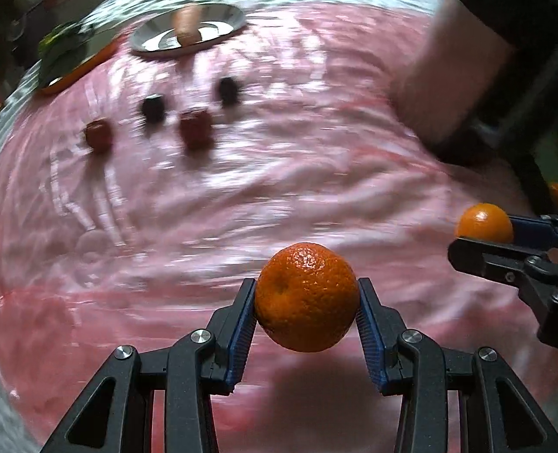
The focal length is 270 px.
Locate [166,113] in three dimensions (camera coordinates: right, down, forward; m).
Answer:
(-0.108, -0.104, 0.221)

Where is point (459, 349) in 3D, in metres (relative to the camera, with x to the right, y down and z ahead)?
(0.106, 0.077, 0.122)

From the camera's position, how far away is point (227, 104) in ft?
0.732

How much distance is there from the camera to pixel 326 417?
0.109 meters

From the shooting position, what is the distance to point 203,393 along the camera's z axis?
5.9 cm

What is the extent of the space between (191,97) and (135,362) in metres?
0.234

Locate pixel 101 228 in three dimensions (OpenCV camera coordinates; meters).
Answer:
(-0.136, 0.003, 0.172)

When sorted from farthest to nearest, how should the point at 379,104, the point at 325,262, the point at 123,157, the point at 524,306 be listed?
the point at 379,104 > the point at 123,157 > the point at 524,306 > the point at 325,262

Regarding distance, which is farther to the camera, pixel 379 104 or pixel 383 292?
pixel 379 104

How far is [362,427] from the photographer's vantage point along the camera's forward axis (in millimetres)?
104

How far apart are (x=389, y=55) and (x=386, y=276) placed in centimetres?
29.5

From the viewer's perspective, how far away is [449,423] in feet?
0.323

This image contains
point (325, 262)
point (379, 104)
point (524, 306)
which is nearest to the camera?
point (325, 262)

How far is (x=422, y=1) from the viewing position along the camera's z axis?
45.4 cm

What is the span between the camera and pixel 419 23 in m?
0.326

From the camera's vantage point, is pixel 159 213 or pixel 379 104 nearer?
pixel 159 213

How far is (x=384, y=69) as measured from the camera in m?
0.265

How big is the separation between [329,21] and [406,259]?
0.352m

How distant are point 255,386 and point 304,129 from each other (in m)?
0.186

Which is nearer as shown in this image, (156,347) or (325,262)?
(325,262)

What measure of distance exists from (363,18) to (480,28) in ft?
0.914

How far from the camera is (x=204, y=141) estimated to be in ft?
0.657

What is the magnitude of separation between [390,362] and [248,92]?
239 mm
